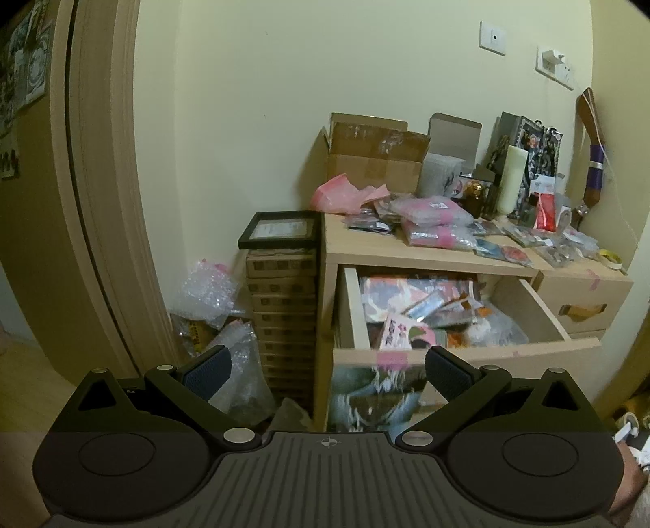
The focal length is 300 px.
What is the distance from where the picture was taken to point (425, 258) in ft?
1.48

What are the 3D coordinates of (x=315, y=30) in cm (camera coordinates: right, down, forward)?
(-3.1, -59.8, 54.7)

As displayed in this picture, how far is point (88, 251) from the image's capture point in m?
0.54

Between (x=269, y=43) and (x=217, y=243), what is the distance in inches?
22.84

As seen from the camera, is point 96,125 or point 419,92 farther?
point 419,92

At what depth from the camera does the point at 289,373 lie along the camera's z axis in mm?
842

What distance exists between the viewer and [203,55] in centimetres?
56.1

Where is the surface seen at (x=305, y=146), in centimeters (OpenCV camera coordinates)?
(-5.7, -33.5, 71.3)

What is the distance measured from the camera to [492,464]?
0.05m

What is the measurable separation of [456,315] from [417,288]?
0.247ft

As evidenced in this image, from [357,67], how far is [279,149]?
0.29 meters

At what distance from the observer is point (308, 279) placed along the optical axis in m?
0.67

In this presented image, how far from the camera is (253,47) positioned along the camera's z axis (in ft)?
1.85

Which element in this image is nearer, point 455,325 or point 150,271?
point 455,325

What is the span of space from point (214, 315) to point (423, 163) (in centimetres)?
66.0

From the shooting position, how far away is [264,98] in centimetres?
64.1

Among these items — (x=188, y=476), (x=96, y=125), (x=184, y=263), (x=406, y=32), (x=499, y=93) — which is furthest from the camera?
(x=184, y=263)

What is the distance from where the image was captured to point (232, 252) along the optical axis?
87.1 cm

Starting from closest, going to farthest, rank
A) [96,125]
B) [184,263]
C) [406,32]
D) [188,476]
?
[188,476]
[96,125]
[406,32]
[184,263]

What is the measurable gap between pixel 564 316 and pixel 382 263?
44.9 cm

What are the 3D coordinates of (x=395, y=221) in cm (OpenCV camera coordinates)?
(11.8, -10.2, 51.8)

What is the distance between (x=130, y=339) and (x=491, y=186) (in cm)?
99.4

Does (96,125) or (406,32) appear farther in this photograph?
(406,32)
